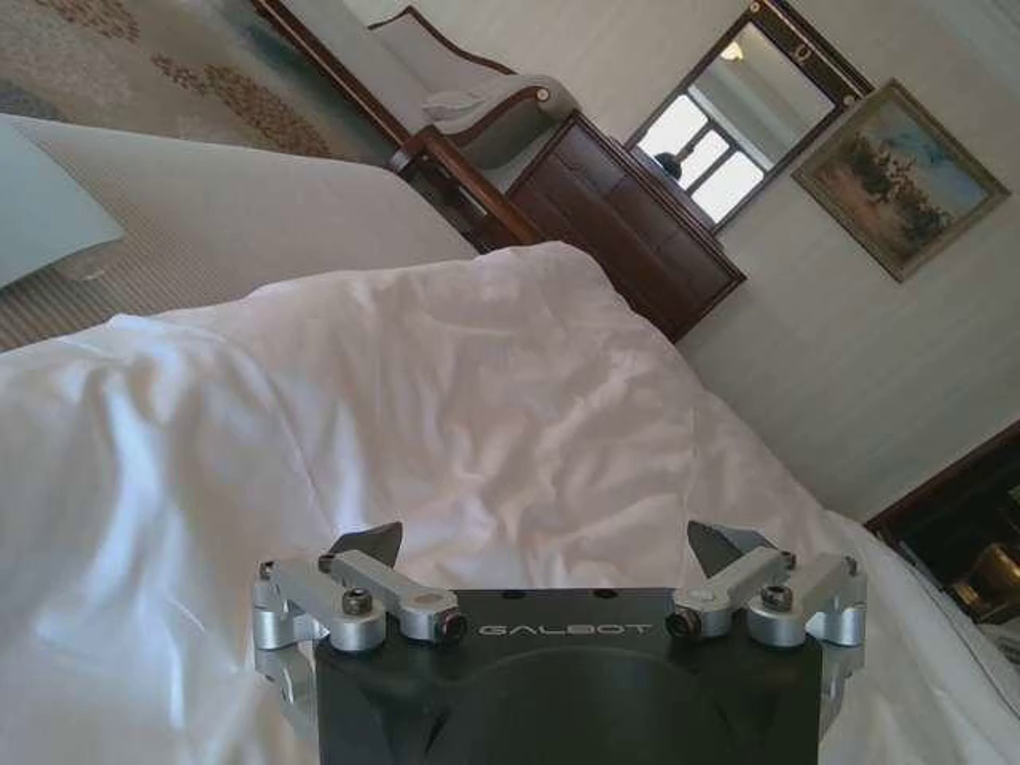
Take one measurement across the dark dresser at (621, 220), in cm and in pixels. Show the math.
True size ≈ 113.6 cm
Opposite edges: (540, 155), (720, 300)
Apparent size = √((720 - 540)² + (300 - 155)²) = 231 px
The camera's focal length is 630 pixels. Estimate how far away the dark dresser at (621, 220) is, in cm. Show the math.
Distance = focal length × true size / apparent size = 630 × 113.6 / 231 = 309.8 cm
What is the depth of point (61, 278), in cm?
58.9
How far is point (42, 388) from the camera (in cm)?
28.2
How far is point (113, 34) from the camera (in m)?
2.12
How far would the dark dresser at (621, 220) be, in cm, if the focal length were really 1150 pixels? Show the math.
Distance = focal length × true size / apparent size = 1150 × 113.6 / 231 = 565.5 cm
